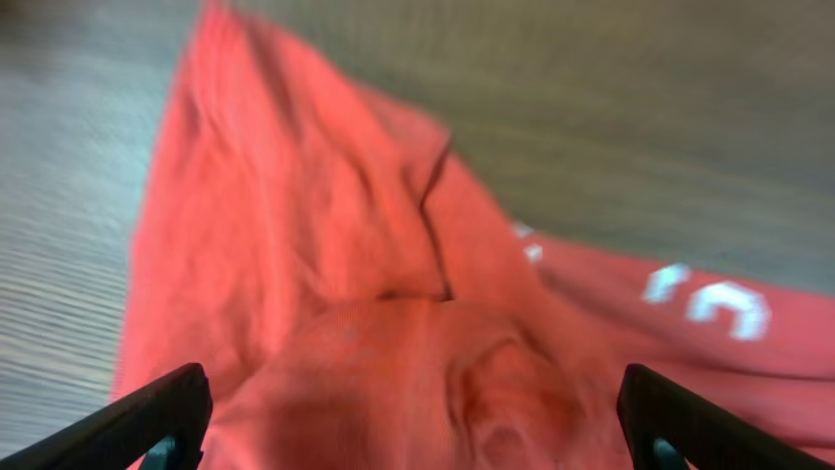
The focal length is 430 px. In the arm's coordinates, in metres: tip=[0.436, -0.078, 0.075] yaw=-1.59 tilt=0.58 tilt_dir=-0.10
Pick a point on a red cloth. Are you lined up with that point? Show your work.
Red cloth: pixel (412, 337)
Going straight down, the gripper lands at: (404, 342)
Error right in the image ≈ 0.004 m
Error up in the image ≈ 0.002 m
Image right, in the arm's axes = (cos(yaw), sin(yaw)) = (cos(-1.59), sin(-1.59)) = (-0.019, -1.000)
Image up, in the arm's axes = (-sin(yaw), cos(yaw)) = (1.000, -0.019)
Move = error right · image right + error up · image up = 0.004 · (-0.019, -1.000) + 0.002 · (1.000, -0.019) = (0.002, -0.004) m
Target = tip + move = (0.436, -0.078) + (0.002, -0.004) = (0.438, -0.082) m
Length of the move = √(0.002² + (-0.004)²) = 0.004 m
Lined up (within 0.02 m)? 0.004 < 0.02, so yes
